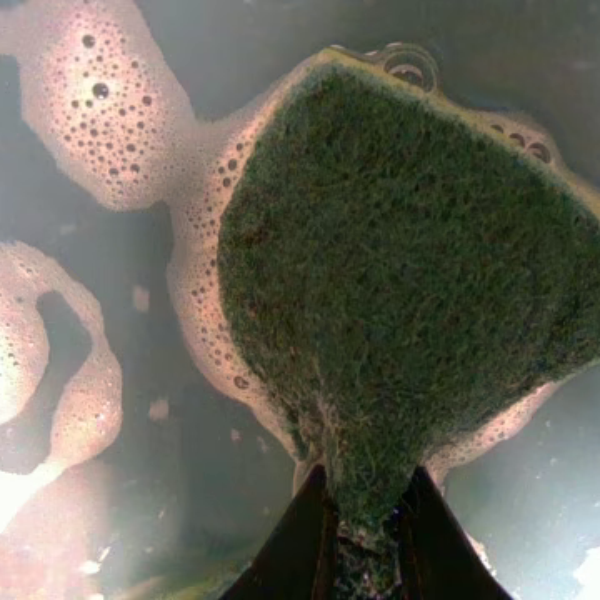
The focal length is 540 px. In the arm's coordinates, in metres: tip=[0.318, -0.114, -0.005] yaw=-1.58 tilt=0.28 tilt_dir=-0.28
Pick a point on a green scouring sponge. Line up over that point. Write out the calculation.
Green scouring sponge: at (432, 282)
Going straight down, the gripper lands at: (362, 492)
Error right in the picture ≈ 0.010 m
Error up in the picture ≈ 0.038 m
Picture right, in the arm's axes = (cos(yaw), sin(yaw)) = (cos(-1.58), sin(-1.58)) = (-0.009, -1.000)
Picture up, in the arm's axes = (-sin(yaw), cos(yaw)) = (1.000, -0.009)
Move = error right × picture right + error up × picture up = 0.010 × (-0.009, -1.000) + 0.038 × (1.000, -0.009) = (0.038, -0.010) m
Target = tip + move = (0.318, -0.114) + (0.038, -0.010) = (0.356, -0.124) m
Distance to move = √(0.038² + (-0.010)²) = 0.039 m
Lined up before moving (within 0.02 m)? 0.039 ≥ 0.02, so no
